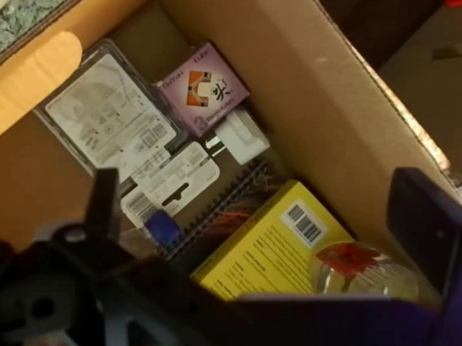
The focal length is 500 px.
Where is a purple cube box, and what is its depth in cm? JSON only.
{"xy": [202, 89], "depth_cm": 44.4}
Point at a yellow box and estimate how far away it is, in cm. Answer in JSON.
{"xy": [262, 260], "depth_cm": 48.6}
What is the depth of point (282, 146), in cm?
49.3
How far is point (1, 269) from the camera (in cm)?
10.2
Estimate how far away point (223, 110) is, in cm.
44.9
